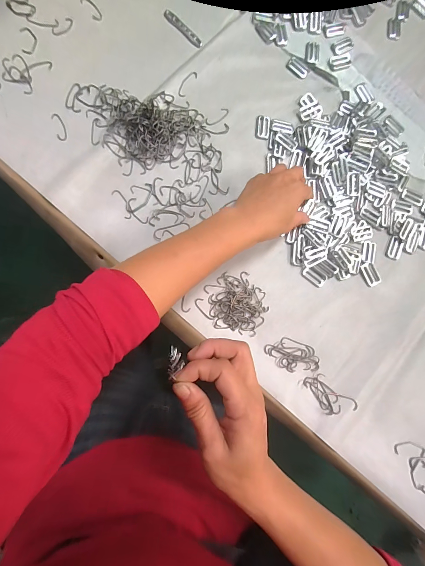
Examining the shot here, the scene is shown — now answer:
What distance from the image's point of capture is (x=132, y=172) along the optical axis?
36.4cm

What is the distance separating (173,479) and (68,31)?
1.913 ft

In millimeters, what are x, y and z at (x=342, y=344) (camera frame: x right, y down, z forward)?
(177, 84, 378)

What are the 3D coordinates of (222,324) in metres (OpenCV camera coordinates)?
(0.013, 0.054, 0.357)

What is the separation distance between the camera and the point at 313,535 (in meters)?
0.221

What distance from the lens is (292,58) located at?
0.411 metres

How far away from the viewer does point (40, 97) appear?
36.3 centimetres

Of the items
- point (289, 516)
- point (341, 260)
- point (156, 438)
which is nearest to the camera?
point (289, 516)

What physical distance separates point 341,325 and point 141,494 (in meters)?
0.316

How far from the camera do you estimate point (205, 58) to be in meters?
0.389

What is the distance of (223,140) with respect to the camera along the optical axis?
38.4cm

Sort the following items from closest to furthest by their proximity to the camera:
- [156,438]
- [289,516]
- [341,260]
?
[289,516], [156,438], [341,260]

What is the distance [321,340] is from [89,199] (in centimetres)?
35.5

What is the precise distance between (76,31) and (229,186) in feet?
0.971

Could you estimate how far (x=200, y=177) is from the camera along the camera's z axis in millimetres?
375

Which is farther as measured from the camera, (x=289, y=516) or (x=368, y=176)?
(x=368, y=176)

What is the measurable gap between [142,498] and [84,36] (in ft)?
1.897

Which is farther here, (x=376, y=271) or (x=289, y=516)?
(x=376, y=271)

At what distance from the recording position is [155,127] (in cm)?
35.8

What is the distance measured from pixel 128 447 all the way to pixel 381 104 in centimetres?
59.0

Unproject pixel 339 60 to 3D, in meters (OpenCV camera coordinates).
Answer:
(0.191, -0.334, 0.416)

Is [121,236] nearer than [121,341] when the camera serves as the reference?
No

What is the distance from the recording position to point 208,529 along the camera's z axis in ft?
0.938
